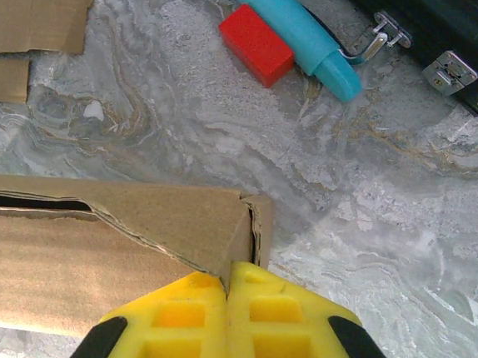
Query: Please estimate the fingertips' distance from the red block at <256, 44>.
a: 0.32 m
b: 0.21 m
c: 0.09 m
d: 0.13 m
Result: b
Query: How far are the tips of the gripper jaws from the teal marker at <276, 17>?
a: 0.09 m
b: 0.14 m
c: 0.05 m
d: 0.22 m
Result: d
